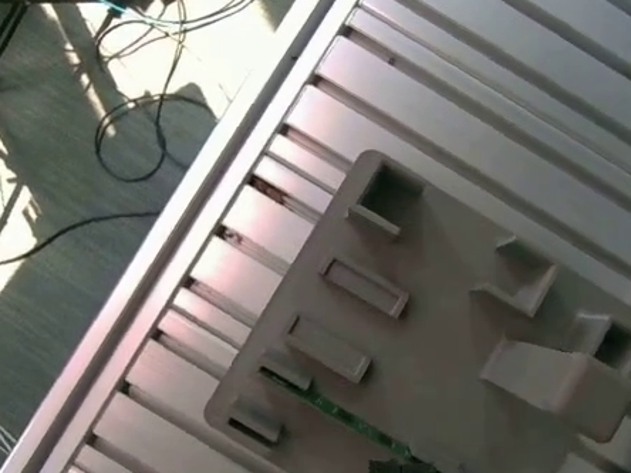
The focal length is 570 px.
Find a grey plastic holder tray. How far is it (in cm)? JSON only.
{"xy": [419, 334], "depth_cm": 36.2}
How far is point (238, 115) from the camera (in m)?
0.372
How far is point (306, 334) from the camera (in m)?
0.351
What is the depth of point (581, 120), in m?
0.379
